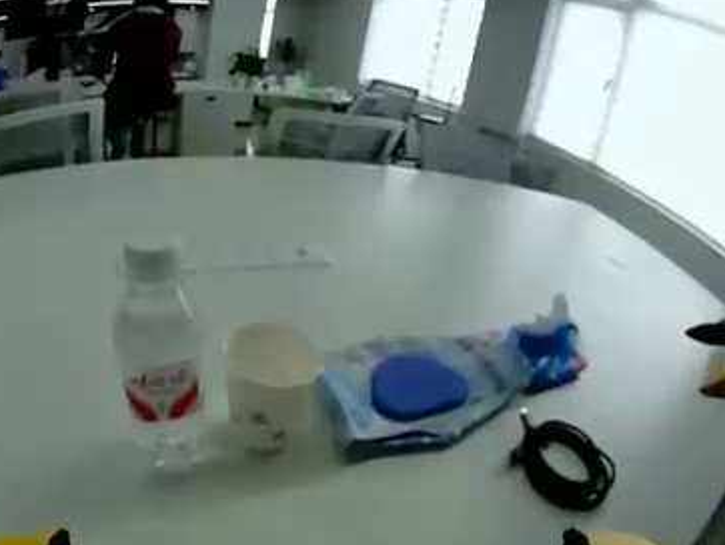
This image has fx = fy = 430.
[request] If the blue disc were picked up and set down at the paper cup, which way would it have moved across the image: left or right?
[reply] Left.
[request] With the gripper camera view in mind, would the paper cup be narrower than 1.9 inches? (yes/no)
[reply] No.
